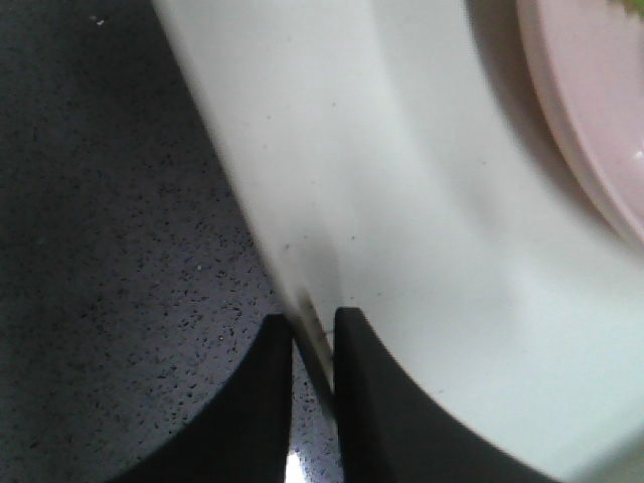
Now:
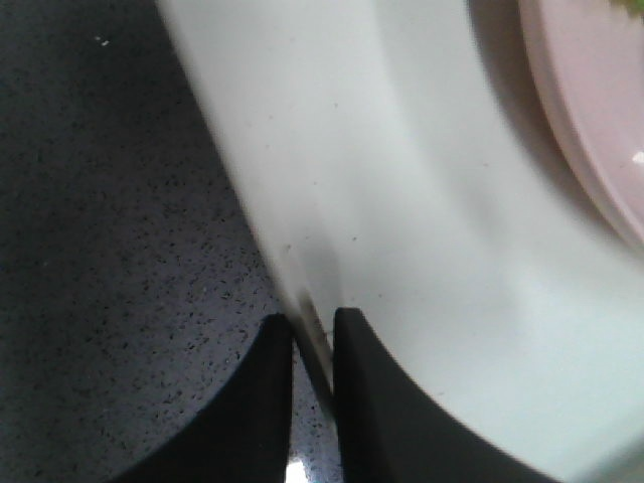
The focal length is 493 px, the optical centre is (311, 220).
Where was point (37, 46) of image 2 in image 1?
[33, 25]
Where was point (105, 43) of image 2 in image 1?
[100, 23]
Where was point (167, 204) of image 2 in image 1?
[162, 184]
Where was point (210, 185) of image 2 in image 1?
[205, 165]
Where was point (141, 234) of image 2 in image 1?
[136, 213]
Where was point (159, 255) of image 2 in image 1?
[154, 233]
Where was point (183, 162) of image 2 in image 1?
[178, 142]
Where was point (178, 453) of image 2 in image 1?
on the gripper
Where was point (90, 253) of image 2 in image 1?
[85, 230]
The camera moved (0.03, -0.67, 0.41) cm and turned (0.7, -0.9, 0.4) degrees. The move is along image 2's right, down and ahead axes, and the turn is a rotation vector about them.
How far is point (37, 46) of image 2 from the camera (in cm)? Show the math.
Same point in image 1: (33, 25)
Lens distortion: small
With the camera's turn undone = (33, 25) rotated by (-0.7, 0.9, -0.4) degrees = (43, 35)
Parallax in y = 35 − 46 = -11 px
Pixels from centre = 35 − 220 = -185 px
Depth = (focal length × move down − pixels from centre × move ahead) ÷ parallax = (493 × (-0.67) − (-185) × 0.41) ÷ (-11) = (-330.31 − (-75.85)) ÷ (-11) = -254.46 ÷ (-11) = 23.1 cm
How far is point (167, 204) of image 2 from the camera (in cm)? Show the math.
Same point in image 1: (162, 184)
Lens distortion: small
With the camera's turn undone = (162, 184) rotated by (-0.7, 0.9, -0.4) degrees = (170, 191)
Parallax in y = 191 − 204 = -13 px
Pixels from centre = 191 − 220 = -29 px
Depth = (focal length × move down − pixels from centre × move ahead) ÷ parallax = (493 × (-0.67) − (-29) × 0.41) ÷ (-13) = (-330.31 − (-11.89)) ÷ (-13) = -318.42 ÷ (-13) = 24.5 cm
